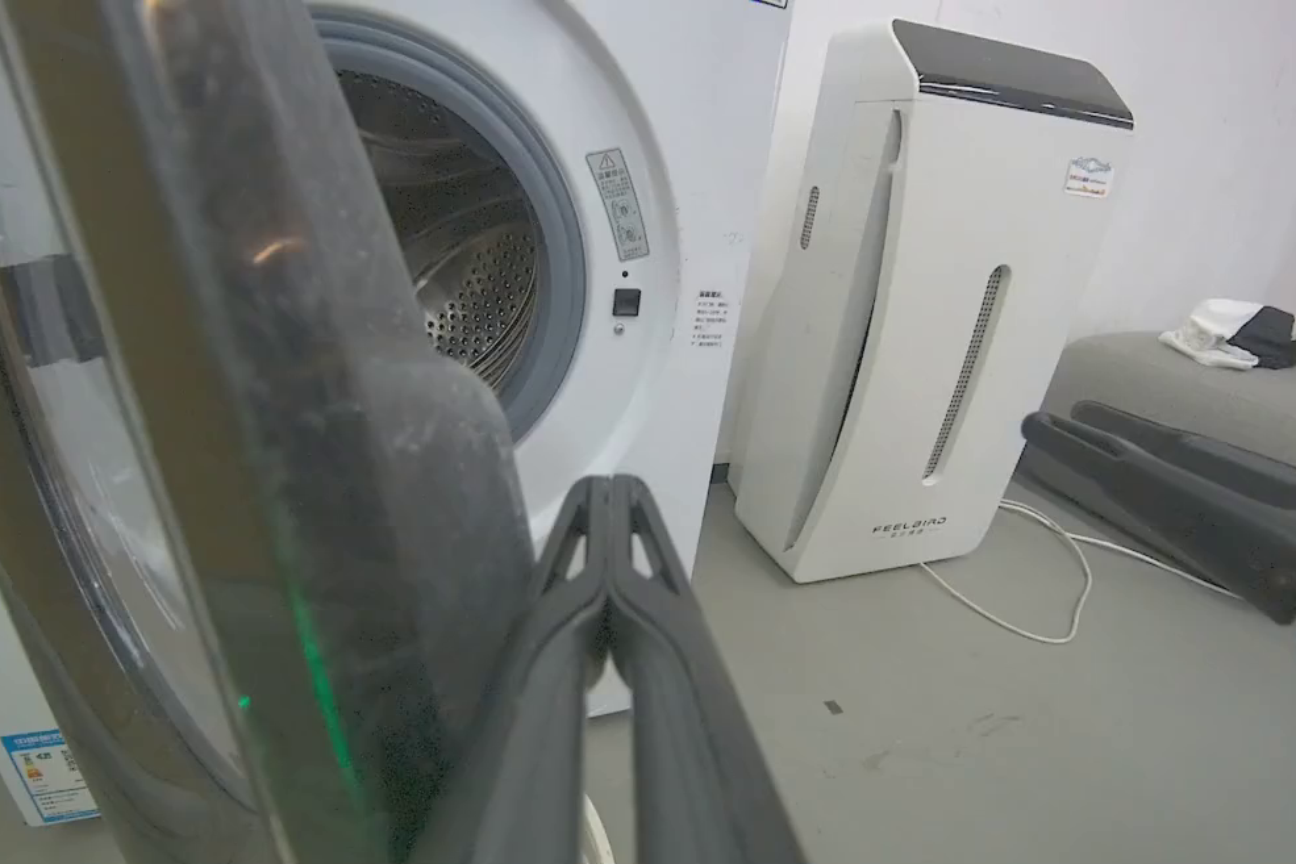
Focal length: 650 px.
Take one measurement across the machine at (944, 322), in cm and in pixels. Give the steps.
Actual span ≈ 41.5 cm
Opposite edges: (780, 281), (1058, 351)
Span in pixels = sqrt((1058 - 780)^2 + (351 - 281)^2) = 287 px
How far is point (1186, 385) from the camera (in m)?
1.10
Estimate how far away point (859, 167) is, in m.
0.78
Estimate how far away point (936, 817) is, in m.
0.66
